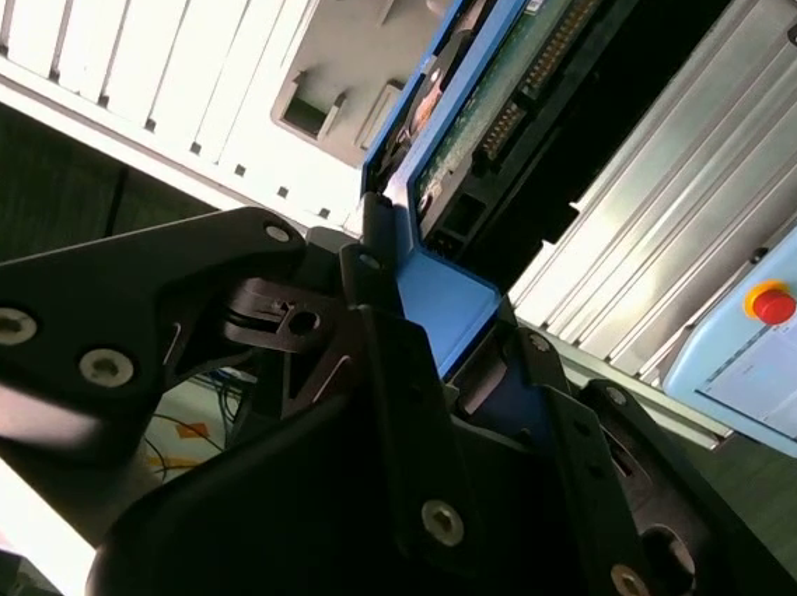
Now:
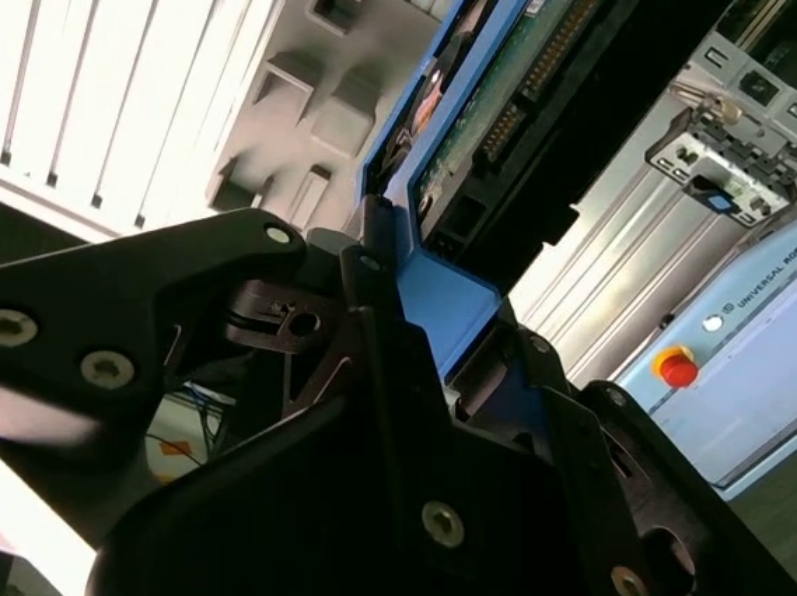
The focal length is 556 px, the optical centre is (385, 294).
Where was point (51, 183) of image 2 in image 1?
[102, 104]
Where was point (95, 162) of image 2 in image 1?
[151, 81]
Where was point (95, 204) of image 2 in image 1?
[149, 128]
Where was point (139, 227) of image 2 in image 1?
[194, 155]
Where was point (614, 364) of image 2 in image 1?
[691, 309]
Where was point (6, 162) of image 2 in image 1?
[54, 79]
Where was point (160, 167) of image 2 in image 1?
[221, 85]
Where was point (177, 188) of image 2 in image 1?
[238, 109]
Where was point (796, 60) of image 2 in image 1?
out of view
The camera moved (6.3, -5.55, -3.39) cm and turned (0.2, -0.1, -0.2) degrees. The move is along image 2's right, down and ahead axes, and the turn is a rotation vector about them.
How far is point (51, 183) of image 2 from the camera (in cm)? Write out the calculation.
Match in image 1: (102, 104)
Lens distortion: small
Without the rotation = (102, 104) rotated by (-0.2, 0.1, 0.2) degrees = (104, 105)
Shift in y = 105 - 183 = -78 px
Pixels from centre = 105 - 294 = -189 px
Depth = (focal length × move down - pixels from centre × move ahead) / shift = (556 × (-5.55) - (-189) × (-3.39)) / (-78) = (-3085.8 - 640.71) / (-78) = -3726.51 / (-78) = 47.8 cm
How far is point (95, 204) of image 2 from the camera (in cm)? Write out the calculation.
Match in image 1: (149, 128)
Lens distortion: small
Without the rotation = (149, 128) rotated by (-0.2, 0.1, 0.2) degrees = (151, 129)
Shift in y = 129 - 204 = -75 px
Pixels from centre = 129 - 294 = -165 px
Depth = (focal length × move down - pixels from centre × move ahead) / shift = (556 × (-5.55) - (-165) × (-3.39)) / (-75) = (-3085.8 - 559.35) / (-75) = -3645.15 / (-75) = 48.6 cm
